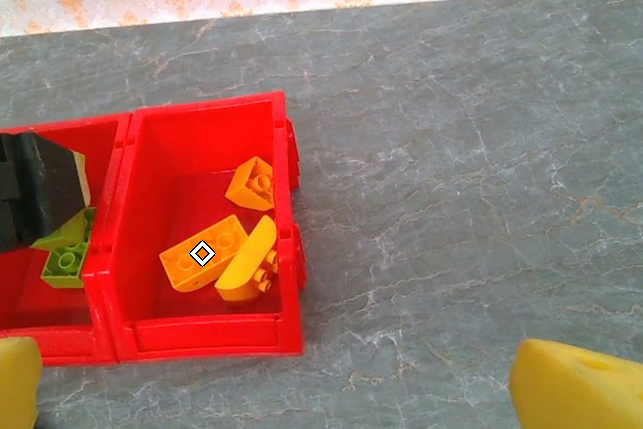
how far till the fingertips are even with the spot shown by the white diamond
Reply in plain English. 8.7 inches or so.
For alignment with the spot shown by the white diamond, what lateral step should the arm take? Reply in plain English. Estimate: 2.2 inches to the left.
